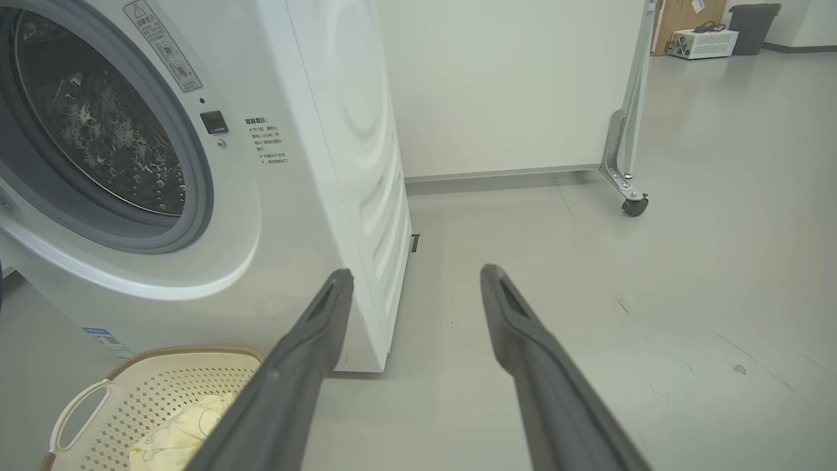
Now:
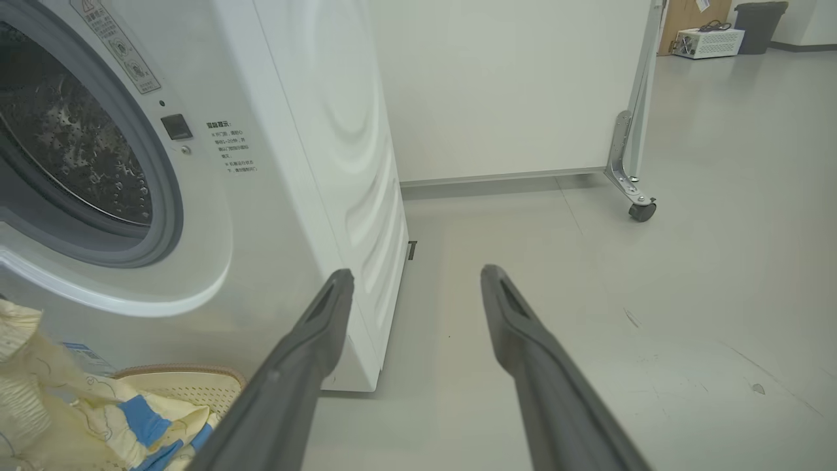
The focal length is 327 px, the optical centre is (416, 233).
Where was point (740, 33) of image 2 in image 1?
[734, 34]
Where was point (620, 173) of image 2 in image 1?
[614, 169]
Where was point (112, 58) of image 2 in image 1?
[158, 59]
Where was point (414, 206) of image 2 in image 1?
[418, 201]
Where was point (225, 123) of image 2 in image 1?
[262, 120]
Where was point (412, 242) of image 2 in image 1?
[415, 235]
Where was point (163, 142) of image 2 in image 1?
[200, 136]
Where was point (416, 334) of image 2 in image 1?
[421, 321]
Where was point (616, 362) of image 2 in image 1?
[608, 345]
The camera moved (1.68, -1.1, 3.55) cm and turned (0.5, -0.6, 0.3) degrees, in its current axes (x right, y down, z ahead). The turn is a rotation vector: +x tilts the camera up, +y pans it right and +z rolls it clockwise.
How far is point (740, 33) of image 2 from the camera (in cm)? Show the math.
In image 1: (734, 34)
Lens distortion: too large to triangulate
Depth ≈ 198.8 cm
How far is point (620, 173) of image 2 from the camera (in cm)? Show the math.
In image 1: (614, 169)
Lens distortion: small
Corrected for the turn = (614, 169) rotated by (-0.5, 0.6, -0.3) degrees = (618, 171)
Disparity in x = 618 - 620 = -2 px, too small to triangulate
Depth ≈ 89.4 cm
